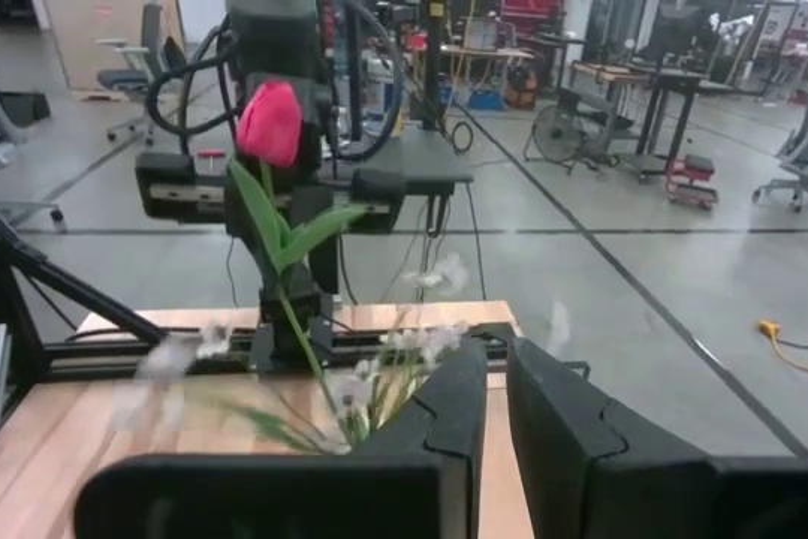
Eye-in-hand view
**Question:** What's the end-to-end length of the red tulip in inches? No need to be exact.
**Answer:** 2 inches

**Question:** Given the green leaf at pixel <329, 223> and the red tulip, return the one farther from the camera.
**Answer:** the green leaf

